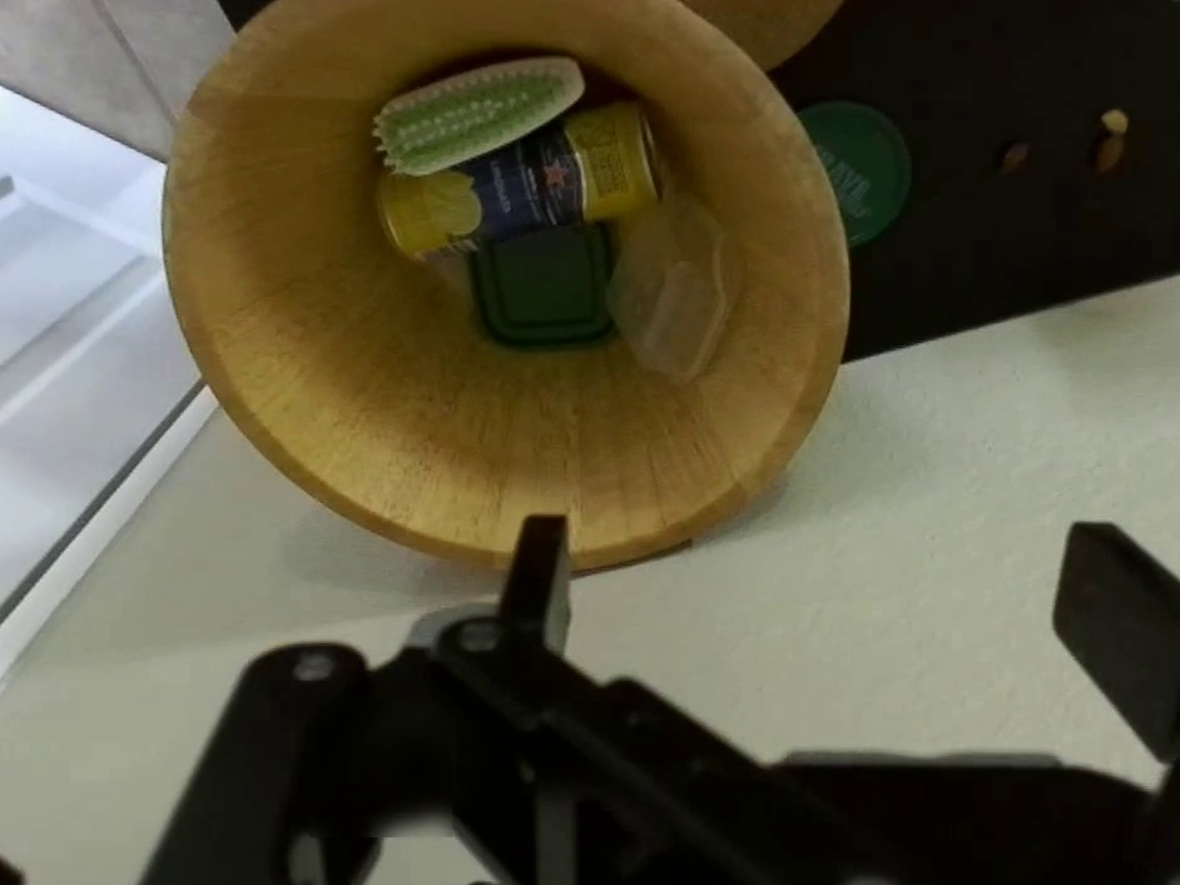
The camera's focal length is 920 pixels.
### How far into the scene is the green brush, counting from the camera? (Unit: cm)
That's 44.1 centimeters.

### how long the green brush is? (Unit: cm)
It comes to about 10.7 centimeters.

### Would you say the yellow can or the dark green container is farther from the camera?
The dark green container is deeper.

